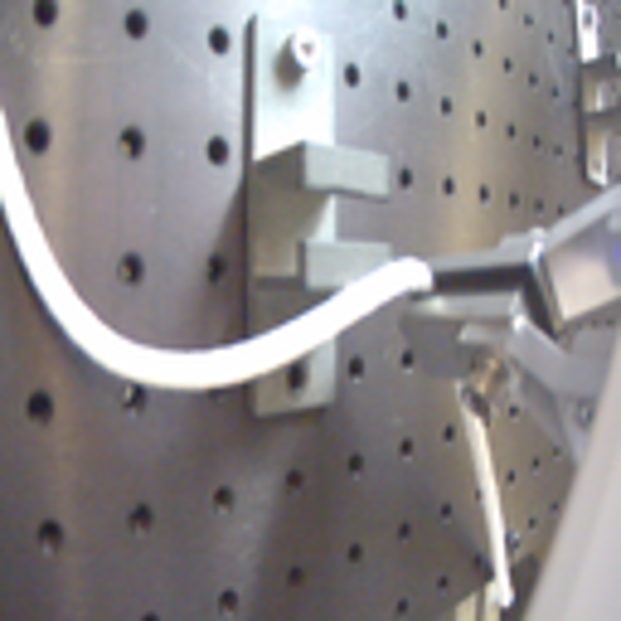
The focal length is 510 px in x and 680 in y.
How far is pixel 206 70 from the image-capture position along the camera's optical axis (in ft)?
0.434

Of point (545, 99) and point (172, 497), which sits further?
point (545, 99)

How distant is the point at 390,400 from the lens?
17.6 cm

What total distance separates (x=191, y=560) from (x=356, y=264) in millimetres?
76

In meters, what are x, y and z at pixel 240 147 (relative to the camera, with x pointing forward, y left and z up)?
(0.139, 0.021, 0.035)

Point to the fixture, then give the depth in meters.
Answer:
(303,206), 0.149 meters

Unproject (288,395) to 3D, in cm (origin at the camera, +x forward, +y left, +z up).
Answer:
(14.7, 0.8, -1.8)

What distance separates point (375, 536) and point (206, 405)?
0.076 meters

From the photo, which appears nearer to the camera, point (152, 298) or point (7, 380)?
point (7, 380)

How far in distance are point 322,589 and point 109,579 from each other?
7.2cm

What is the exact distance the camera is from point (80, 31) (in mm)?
111

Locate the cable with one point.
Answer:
(147, 366)

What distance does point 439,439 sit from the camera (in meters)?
0.193

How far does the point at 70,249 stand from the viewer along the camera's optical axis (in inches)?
4.44

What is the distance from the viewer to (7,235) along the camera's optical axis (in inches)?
4.07

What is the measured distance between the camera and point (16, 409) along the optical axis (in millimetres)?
106

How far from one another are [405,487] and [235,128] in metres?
0.112

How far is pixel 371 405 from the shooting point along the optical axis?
0.562ft

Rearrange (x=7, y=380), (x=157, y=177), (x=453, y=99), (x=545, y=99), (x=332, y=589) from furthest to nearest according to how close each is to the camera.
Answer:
(x=545, y=99) > (x=453, y=99) > (x=332, y=589) > (x=157, y=177) > (x=7, y=380)
